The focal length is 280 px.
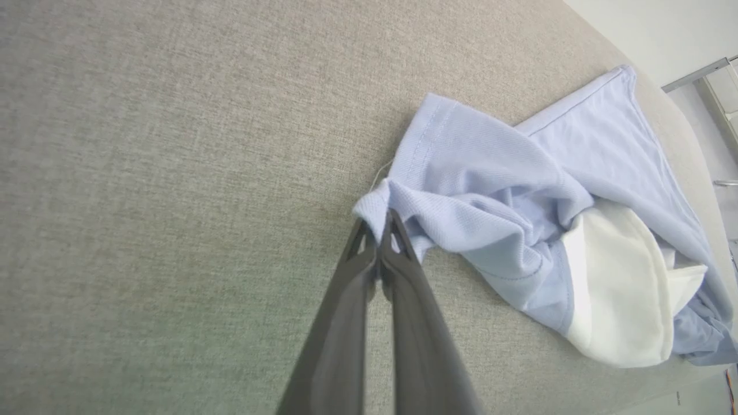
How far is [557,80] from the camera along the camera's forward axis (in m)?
0.267

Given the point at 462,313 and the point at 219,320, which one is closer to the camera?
the point at 219,320

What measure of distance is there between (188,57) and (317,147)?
0.228 feet

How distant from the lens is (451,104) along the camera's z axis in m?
0.155

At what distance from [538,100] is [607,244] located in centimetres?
13.1

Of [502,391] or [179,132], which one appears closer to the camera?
[179,132]

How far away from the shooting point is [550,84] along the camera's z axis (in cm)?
25.9

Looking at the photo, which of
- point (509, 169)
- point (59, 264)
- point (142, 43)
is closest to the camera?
point (59, 264)

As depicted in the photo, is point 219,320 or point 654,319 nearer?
point 219,320

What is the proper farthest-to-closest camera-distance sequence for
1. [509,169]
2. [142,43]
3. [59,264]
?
[509,169], [142,43], [59,264]

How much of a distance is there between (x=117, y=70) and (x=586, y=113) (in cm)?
34.6

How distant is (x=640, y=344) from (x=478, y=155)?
0.169 metres

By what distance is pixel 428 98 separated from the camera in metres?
0.155

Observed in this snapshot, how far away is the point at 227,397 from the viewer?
11.2cm

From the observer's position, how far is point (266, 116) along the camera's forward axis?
134mm

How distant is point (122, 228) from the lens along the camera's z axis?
10.4 cm

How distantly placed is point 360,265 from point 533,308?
15.2cm

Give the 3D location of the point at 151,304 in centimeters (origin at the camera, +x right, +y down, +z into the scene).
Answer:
(-8.2, 4.0, 10.4)

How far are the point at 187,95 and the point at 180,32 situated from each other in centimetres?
3.1

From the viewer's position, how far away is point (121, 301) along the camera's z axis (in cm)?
10.0

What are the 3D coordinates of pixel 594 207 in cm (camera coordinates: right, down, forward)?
(16.3, 0.7, 19.7)

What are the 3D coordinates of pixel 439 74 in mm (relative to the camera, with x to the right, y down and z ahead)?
(49, -84, 190)

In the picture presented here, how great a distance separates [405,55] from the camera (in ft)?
0.590
